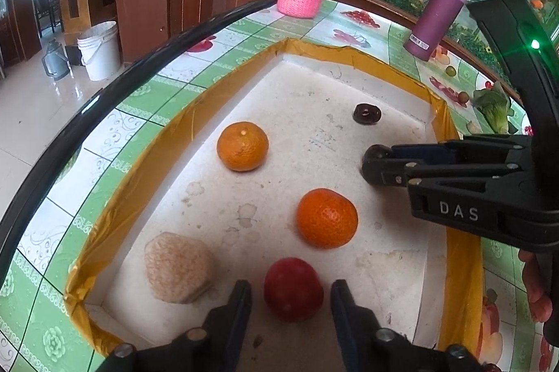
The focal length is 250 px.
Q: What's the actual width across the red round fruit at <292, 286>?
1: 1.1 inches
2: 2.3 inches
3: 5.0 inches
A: 1
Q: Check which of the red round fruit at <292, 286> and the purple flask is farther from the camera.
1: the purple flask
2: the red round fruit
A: 1
